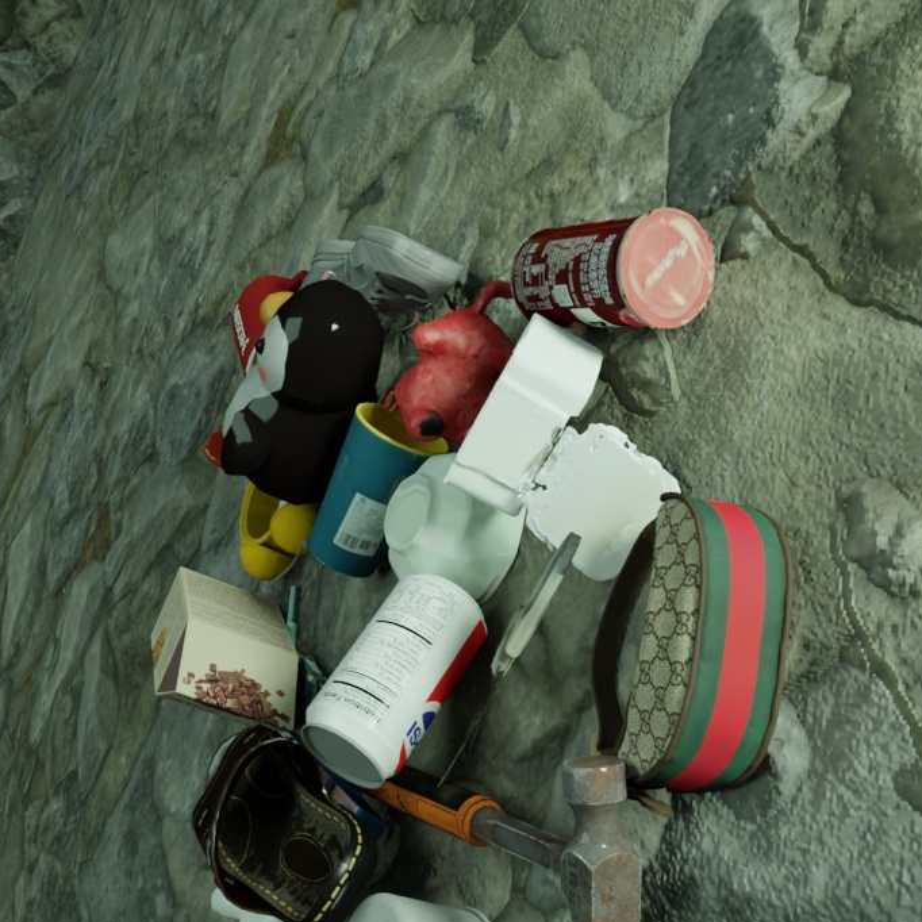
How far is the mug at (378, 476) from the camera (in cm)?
96.3
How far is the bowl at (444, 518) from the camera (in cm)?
87.3
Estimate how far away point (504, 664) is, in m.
0.727
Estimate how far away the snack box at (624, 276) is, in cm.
78.6
